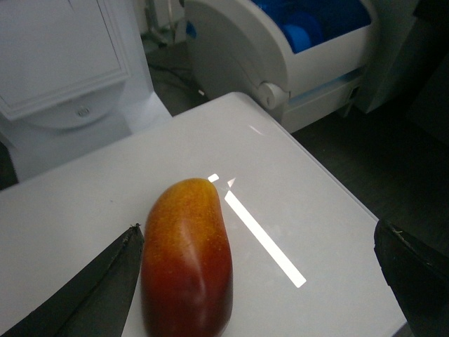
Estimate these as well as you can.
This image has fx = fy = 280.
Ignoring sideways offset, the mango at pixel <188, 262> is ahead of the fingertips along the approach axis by 4 centimetres.
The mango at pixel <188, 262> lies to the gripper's left.
